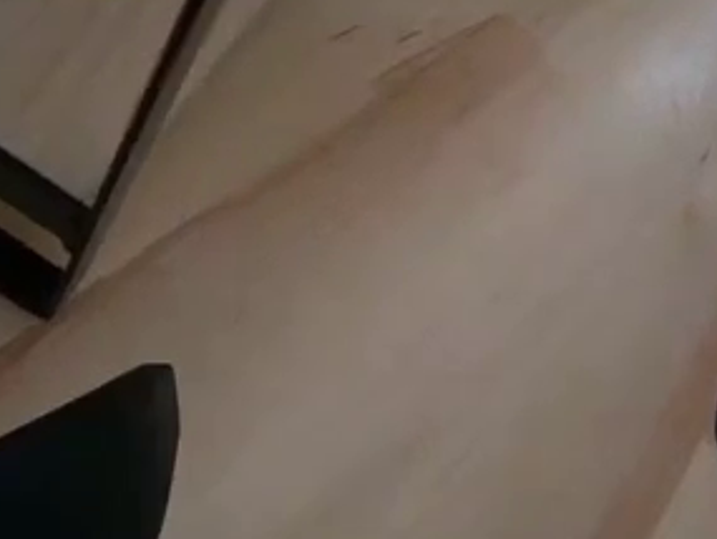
Q1. How far off is the spot at (617, 147) from whoever took this picture (mm)? No need to be exact.
A1. Depth: 277 mm.

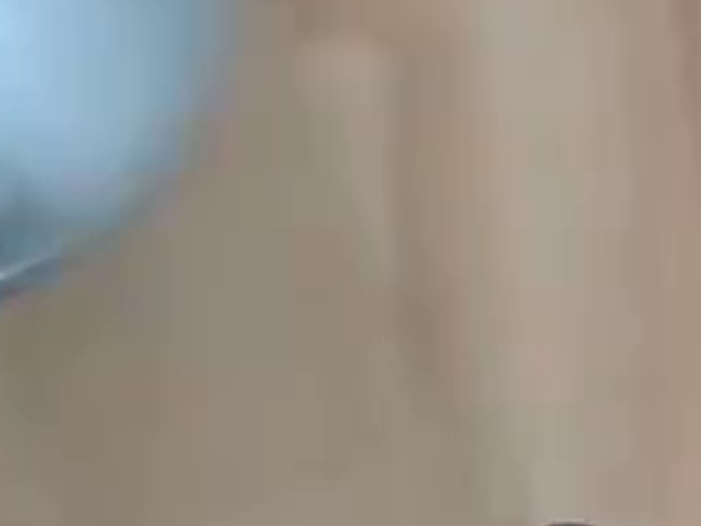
Q2. How far off is the spot at (582, 375) from whoever took this picture (mm)? No need to be exact.
A2. Depth: 288 mm.

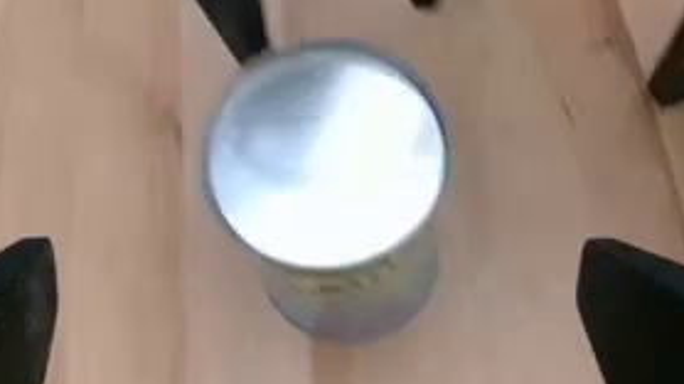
Q3. How far off is the spot at (547, 286) from whoever took this picture (mm)? No need to be exact.
A3. Depth: 296 mm.

